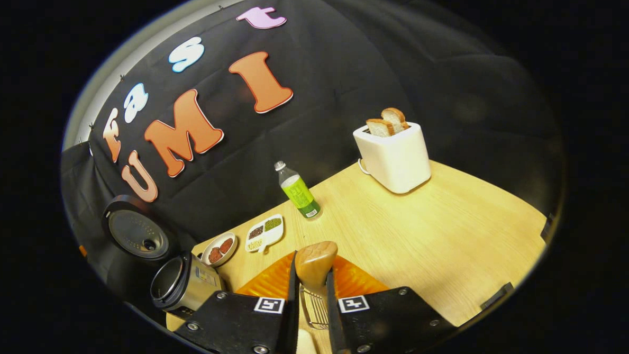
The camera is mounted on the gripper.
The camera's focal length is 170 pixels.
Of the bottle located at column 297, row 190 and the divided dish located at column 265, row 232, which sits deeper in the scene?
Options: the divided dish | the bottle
the divided dish
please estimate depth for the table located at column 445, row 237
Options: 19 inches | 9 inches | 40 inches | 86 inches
9 inches
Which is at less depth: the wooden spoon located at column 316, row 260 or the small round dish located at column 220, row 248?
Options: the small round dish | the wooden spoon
the wooden spoon
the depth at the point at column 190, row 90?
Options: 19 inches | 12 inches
19 inches
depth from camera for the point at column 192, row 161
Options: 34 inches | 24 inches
24 inches
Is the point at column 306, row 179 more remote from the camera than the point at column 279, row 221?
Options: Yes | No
Yes
